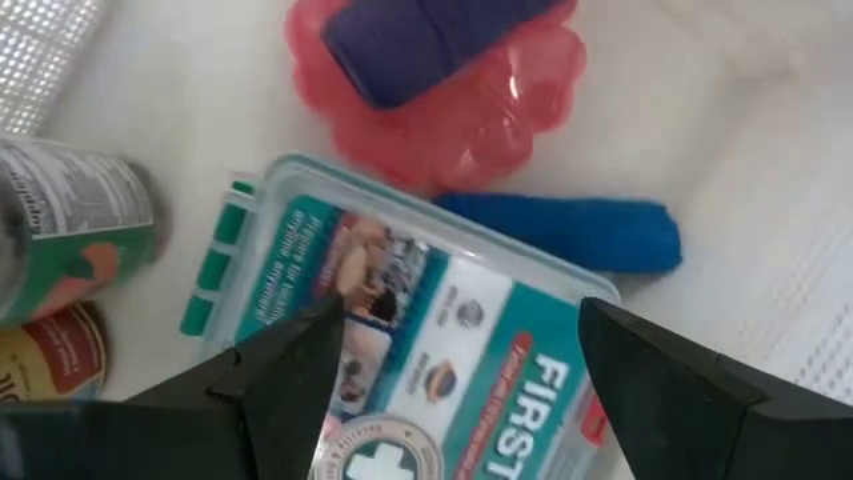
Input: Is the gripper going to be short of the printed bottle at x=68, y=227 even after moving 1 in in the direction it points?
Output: Yes.
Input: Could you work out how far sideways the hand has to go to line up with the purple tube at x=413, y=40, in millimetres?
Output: 16 left
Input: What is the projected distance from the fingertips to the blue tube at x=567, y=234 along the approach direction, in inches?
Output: 3.0
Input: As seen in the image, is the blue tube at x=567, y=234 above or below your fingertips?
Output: Above.
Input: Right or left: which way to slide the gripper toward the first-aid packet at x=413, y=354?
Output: left
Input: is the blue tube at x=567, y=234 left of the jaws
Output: No.
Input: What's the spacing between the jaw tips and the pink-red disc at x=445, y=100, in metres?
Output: 0.099
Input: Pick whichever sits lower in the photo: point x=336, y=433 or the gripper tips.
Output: Point x=336, y=433.
